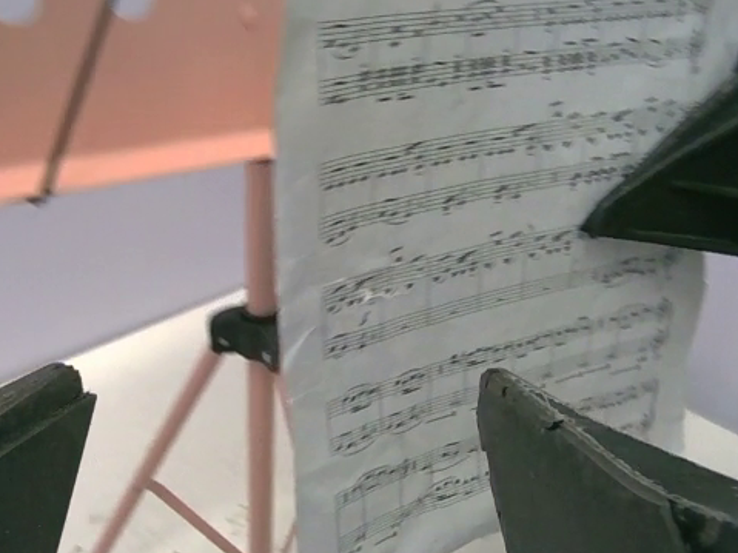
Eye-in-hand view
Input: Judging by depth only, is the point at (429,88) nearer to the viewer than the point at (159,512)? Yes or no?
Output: yes
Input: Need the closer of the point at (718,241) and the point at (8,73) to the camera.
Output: the point at (8,73)
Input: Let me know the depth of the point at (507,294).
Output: 25.7 centimetres
